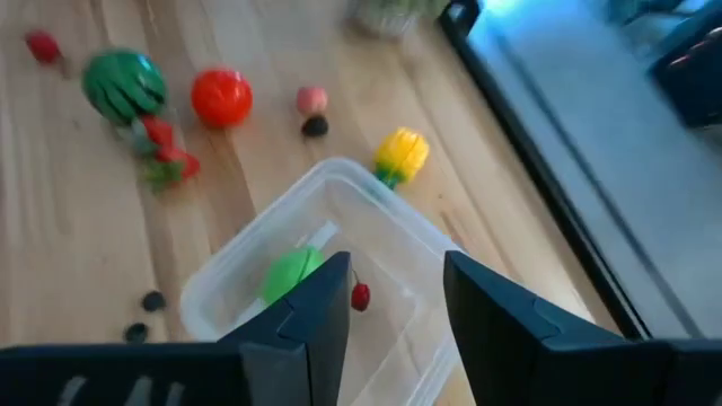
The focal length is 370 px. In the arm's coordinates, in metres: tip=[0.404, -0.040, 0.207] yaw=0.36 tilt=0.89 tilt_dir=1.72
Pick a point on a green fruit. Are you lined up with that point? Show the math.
Green fruit: at (124, 84)
Where the gripper would land if lowered straight down: (310, 354)
Gap right in the image ≈ -0.173 m
Gap up in the image ≈ 0.189 m
Image right, in the arm's axes = (cos(yaw), sin(yaw)) = (cos(0.36), sin(0.36)) = (0.936, 0.352)
Image up, in the arm's axes = (-sin(yaw), cos(yaw)) = (-0.352, 0.936)
Move = gap right × image right + gap up × image up = -0.173 × (0.936, 0.352) + 0.189 × (-0.352, 0.936) = (-0.228, 0.116) m
New position = tip + move = (0.404, -0.040) + (-0.228, 0.116) = (0.176, 0.076) m
Length of the move = √((-0.228)² + 0.116²) = 0.256 m
Lined up (within 0.02 m)? 0.256 ≥ 0.02, so no
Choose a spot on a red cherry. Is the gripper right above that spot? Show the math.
Red cherry: at (362, 292)
Where the gripper would land if lowered straight down: (310, 354)
Gap right in the image ≈ 0.040 m
Gap up in the image ≈ 0.049 m
Image right, in the arm's axes = (cos(yaw), sin(yaw)) = (cos(0.36), sin(0.36)) = (0.936, 0.352)
Image up, in the arm's axes = (-sin(yaw), cos(yaw)) = (-0.352, 0.936)
Move = gap right × image right + gap up × image up = 0.040 × (0.936, 0.352) + 0.049 × (-0.352, 0.936) = (0.020, 0.060) m
New position = tip + move = (0.404, -0.040) + (0.020, 0.060) = (0.424, 0.020) m
Length of the move = √(0.020² + 0.060²) = 0.063 m
Lined up (within 0.02 m)? 0.063 ≥ 0.02, so no
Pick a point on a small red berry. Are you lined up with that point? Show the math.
Small red berry: at (41, 43)
Where the gripper would land if lowered straight down: (310, 354)
Gap right in the image ≈ -0.266 m
Gap up in the image ≈ 0.249 m
Image right, in the arm's axes = (cos(yaw), sin(yaw)) = (cos(0.36), sin(0.36)) = (0.936, 0.352)
Image up, in the arm's axes = (-sin(yaw), cos(yaw)) = (-0.352, 0.936)
Move = gap right × image right + gap up × image up = -0.266 × (0.936, 0.352) + 0.249 × (-0.352, 0.936) = (-0.337, 0.139) m
New position = tip + move = (0.404, -0.040) + (-0.337, 0.139) = (0.067, 0.099) m
Length of the move = √((-0.337)² + 0.139²) = 0.365 m
Lined up (within 0.02 m)? 0.365 ≥ 0.02, so no
